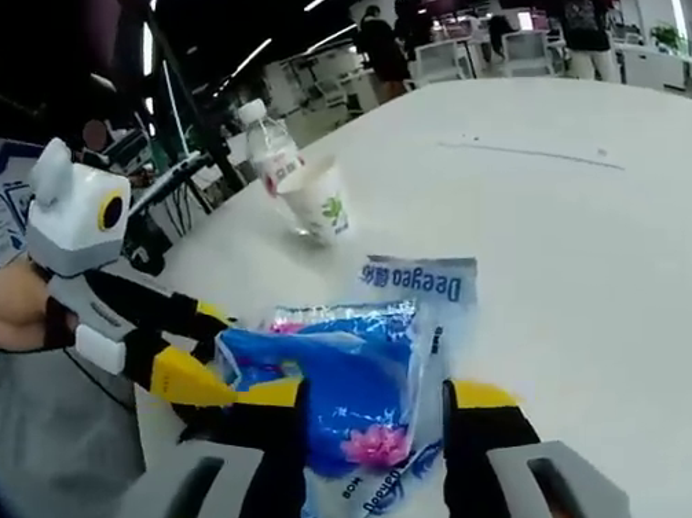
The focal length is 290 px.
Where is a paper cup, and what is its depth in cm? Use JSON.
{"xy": [311, 190], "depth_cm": 27.2}
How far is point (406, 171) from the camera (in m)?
0.406
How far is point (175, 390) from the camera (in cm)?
10.6
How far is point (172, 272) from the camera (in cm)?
45.7
